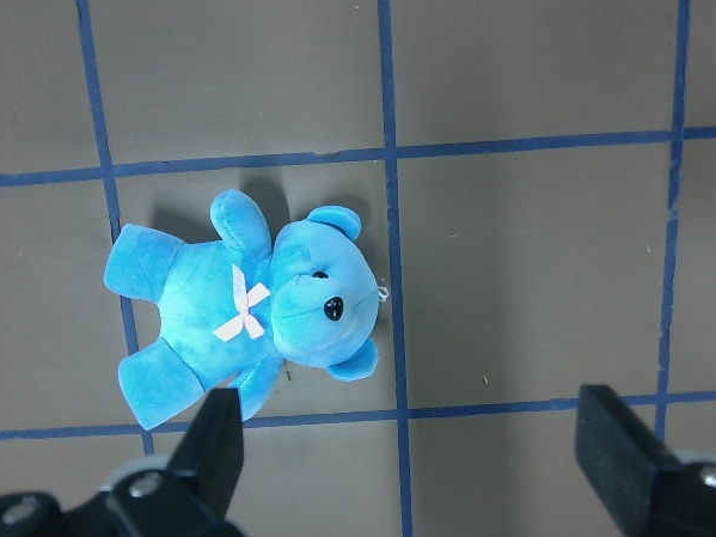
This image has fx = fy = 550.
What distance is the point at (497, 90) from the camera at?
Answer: Around 45.7 cm.
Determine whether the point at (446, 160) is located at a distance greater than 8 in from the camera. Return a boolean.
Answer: True
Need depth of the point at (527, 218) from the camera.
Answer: Around 47.3 cm.
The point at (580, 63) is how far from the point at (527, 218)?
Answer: Around 13.3 cm.
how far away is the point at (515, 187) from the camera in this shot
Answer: Around 46.9 cm.
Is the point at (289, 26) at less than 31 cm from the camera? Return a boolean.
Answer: False
